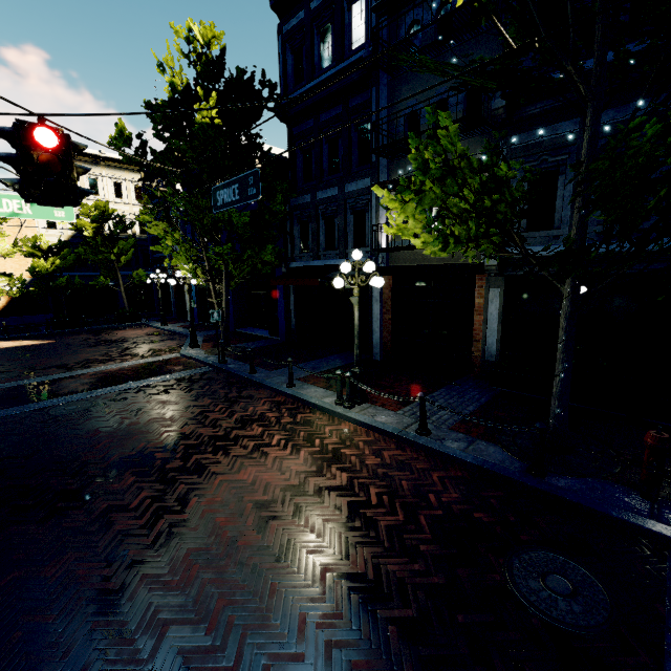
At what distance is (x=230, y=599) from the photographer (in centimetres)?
349

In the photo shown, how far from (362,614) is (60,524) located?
4.25 metres

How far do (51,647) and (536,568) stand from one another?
490 centimetres

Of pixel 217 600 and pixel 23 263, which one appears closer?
pixel 217 600

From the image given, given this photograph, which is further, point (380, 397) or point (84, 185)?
point (84, 185)

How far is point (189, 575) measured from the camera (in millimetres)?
3783

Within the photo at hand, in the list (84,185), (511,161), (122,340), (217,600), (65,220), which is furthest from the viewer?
(84,185)

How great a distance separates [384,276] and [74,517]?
33.3 feet

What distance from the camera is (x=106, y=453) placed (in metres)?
6.46

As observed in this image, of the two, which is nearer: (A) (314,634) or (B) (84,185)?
(A) (314,634)

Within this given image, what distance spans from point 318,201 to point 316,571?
511 inches

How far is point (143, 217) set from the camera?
498 inches

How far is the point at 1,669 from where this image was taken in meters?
2.91

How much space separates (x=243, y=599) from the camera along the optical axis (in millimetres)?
3492

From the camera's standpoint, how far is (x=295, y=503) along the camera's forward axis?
4.93 meters

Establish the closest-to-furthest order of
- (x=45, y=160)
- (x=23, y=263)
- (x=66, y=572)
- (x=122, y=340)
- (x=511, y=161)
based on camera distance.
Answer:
(x=66, y=572) → (x=45, y=160) → (x=511, y=161) → (x=122, y=340) → (x=23, y=263)

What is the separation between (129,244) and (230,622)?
83.8ft

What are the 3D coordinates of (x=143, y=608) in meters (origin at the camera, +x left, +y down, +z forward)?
(1.96, 2.78, 3.42)

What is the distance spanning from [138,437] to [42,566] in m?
3.26

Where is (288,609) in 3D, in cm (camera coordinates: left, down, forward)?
(47, 276, 337)

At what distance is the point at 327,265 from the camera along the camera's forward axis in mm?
13492

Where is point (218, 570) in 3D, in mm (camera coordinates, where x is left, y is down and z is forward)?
(1336, 2690, 3834)

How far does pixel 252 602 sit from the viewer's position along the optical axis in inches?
136
